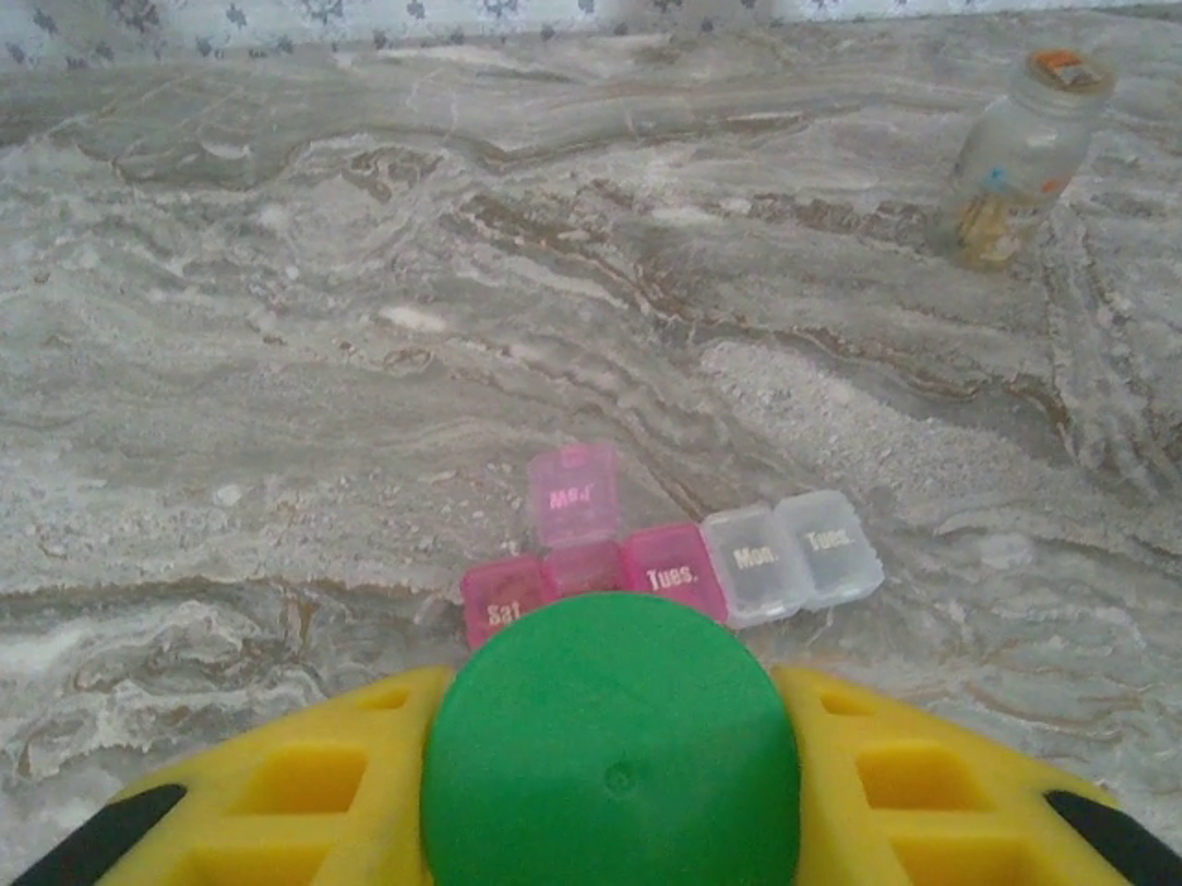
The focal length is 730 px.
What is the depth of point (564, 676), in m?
0.08
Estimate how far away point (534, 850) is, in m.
0.07
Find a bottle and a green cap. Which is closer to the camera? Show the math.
Bottle: at (1024, 148), depth ≈ 32.4 cm
Green cap: at (614, 746), depth ≈ 7.6 cm
Compare the depths: 7.6 < 32.4
Closer to the camera: green cap
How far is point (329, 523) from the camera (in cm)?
28.0
